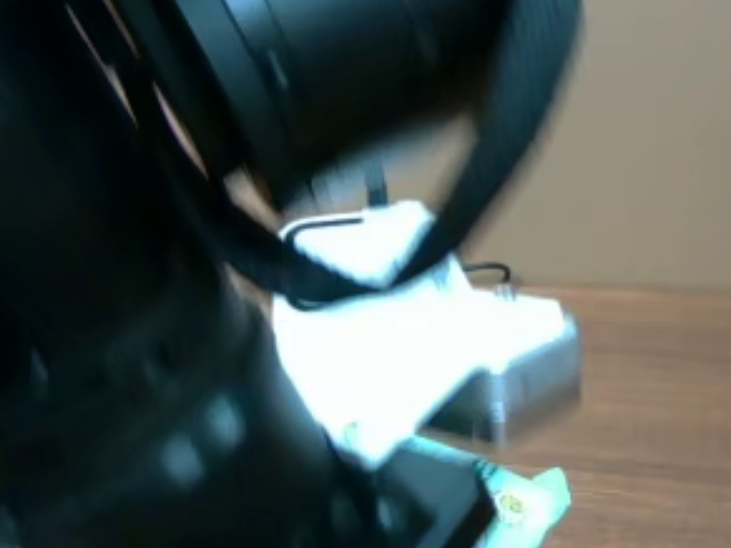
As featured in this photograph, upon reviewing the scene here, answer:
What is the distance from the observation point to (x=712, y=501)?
1.197ft

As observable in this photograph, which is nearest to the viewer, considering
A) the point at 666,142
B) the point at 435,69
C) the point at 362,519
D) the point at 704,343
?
the point at 435,69

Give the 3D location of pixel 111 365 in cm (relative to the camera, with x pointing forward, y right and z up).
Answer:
(12.4, -3.6, -1.3)

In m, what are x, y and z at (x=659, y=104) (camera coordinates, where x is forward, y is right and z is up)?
(0.537, 0.201, 0.116)

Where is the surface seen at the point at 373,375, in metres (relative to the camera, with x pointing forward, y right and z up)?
(0.195, 0.003, -0.024)

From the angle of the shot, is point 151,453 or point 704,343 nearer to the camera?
point 151,453

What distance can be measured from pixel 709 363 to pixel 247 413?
1.359ft

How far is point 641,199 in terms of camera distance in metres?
0.569

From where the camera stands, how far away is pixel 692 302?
1.832ft

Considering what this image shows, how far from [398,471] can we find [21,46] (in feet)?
0.314

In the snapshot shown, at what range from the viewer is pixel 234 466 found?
13.6 centimetres

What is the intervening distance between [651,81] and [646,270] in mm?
141

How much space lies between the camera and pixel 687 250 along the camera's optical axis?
1.881 ft

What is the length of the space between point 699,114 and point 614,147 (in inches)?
2.45

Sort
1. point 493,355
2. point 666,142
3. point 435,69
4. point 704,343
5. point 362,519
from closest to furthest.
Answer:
point 435,69
point 362,519
point 493,355
point 704,343
point 666,142

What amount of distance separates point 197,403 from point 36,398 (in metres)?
0.023

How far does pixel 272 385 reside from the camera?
0.146m

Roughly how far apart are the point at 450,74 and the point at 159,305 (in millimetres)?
57

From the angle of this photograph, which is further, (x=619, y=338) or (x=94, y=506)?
(x=619, y=338)

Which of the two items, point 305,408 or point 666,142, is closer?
point 305,408

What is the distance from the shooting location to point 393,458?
16.3 centimetres

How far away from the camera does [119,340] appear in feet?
0.409

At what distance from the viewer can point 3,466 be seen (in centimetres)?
12.3
